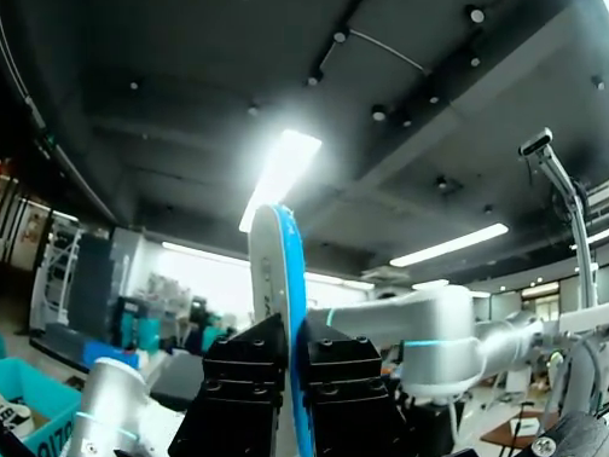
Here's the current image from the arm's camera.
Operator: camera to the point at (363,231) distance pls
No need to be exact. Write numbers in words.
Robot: Three hundred seventy-nine centimetres
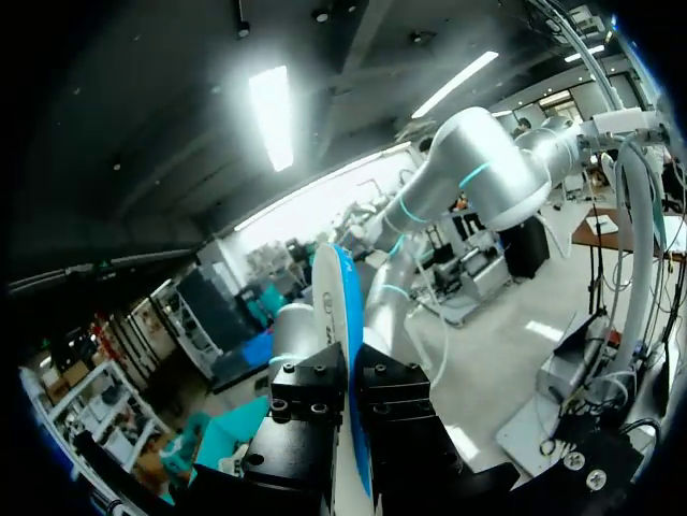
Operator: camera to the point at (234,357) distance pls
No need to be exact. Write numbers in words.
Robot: One hundred thirty-six centimetres
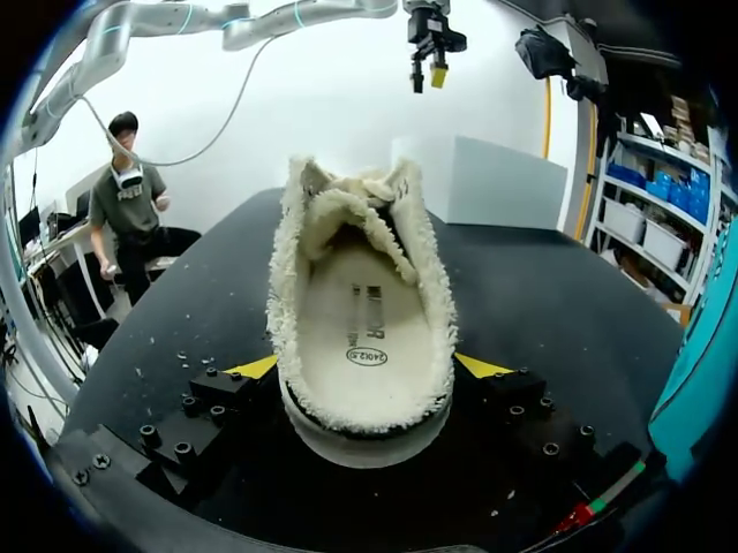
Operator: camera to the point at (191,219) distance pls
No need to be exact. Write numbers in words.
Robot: One hundred thirty-six centimetres
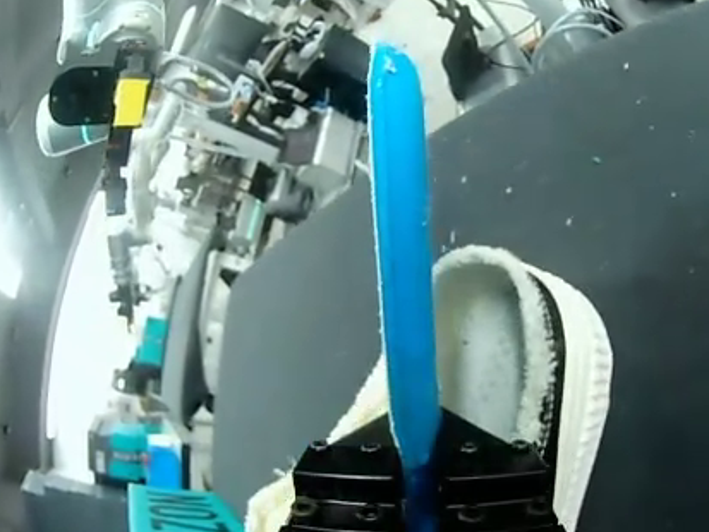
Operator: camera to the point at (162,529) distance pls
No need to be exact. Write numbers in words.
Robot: Thirty centimetres
